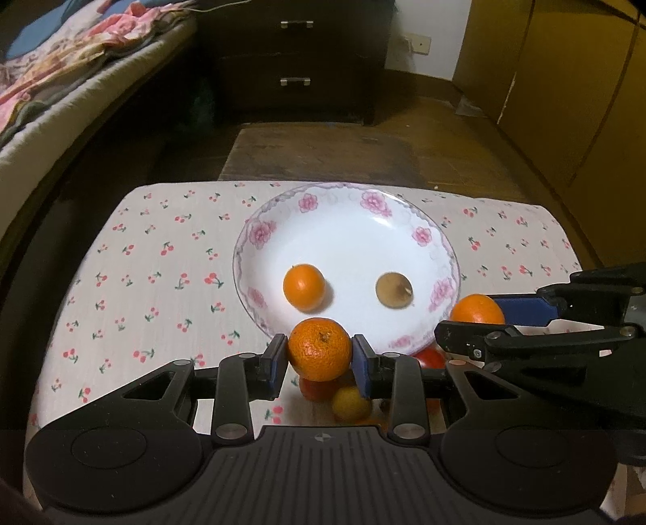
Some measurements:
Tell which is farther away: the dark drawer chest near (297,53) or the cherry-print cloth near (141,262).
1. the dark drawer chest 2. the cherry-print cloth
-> 1. the dark drawer chest
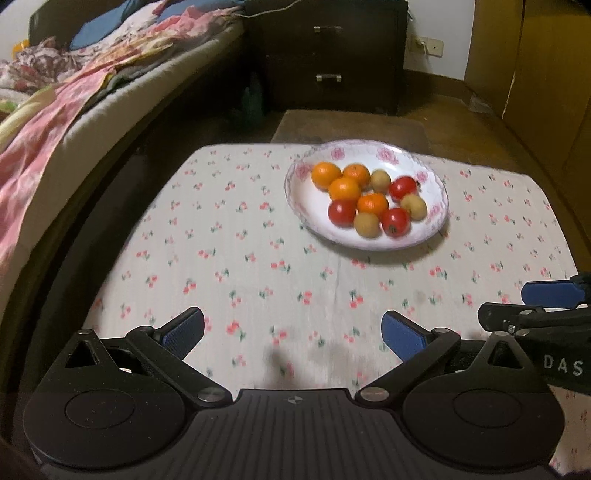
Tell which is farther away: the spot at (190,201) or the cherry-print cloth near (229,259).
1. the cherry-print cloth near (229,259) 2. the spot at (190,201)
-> 2. the spot at (190,201)
